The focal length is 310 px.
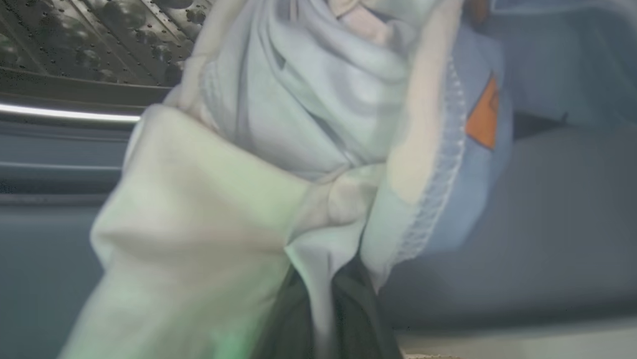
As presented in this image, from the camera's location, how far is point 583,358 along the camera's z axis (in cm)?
32.6

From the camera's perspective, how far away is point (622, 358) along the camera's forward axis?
321 millimetres

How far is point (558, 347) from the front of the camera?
13.05 inches

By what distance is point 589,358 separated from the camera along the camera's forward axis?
32.6cm

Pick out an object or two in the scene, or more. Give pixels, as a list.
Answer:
- steel drum (63, 17)
- grey-blue seal (560, 217)
